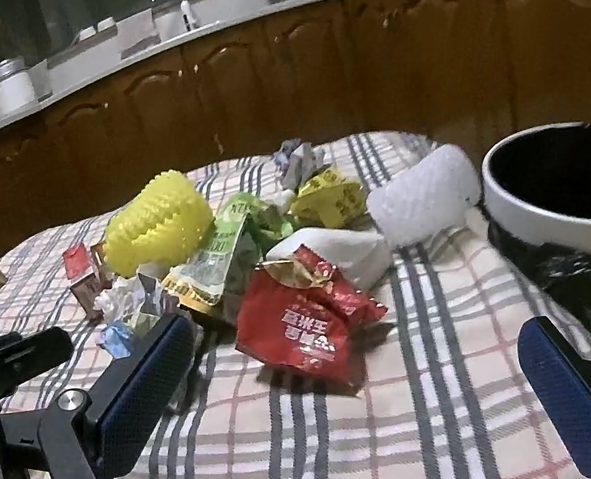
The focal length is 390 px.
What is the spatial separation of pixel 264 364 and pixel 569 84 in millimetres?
707

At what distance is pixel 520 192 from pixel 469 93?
0.674 meters

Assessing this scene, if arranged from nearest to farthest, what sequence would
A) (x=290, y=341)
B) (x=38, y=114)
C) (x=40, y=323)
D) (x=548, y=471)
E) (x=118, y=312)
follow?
(x=548, y=471) → (x=290, y=341) → (x=118, y=312) → (x=40, y=323) → (x=38, y=114)

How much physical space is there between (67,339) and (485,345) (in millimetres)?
224

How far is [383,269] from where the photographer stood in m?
0.271

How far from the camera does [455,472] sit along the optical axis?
145mm

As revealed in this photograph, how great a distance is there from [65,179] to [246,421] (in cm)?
173.1

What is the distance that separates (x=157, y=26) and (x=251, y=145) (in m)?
0.933

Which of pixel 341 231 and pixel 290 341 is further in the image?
pixel 341 231

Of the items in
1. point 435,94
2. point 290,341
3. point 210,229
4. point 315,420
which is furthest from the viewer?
point 435,94

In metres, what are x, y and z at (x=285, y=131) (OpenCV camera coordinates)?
(-0.049, -0.472, 1.671)

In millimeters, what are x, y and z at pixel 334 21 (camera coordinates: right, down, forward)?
(144, -926, 1483)

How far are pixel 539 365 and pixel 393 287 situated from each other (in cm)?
16.9

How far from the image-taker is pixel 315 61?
5.090ft

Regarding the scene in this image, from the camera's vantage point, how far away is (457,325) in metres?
0.208

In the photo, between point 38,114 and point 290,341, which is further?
point 38,114

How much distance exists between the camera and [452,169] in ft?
0.816

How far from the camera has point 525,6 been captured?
21.93 inches

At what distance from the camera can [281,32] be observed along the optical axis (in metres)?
1.473

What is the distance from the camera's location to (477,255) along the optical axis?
24.5 cm

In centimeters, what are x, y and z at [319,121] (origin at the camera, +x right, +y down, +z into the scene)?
(9.9, -52.1, 167.8)

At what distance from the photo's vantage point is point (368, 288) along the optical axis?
0.860ft

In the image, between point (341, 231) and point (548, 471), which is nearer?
point (548, 471)
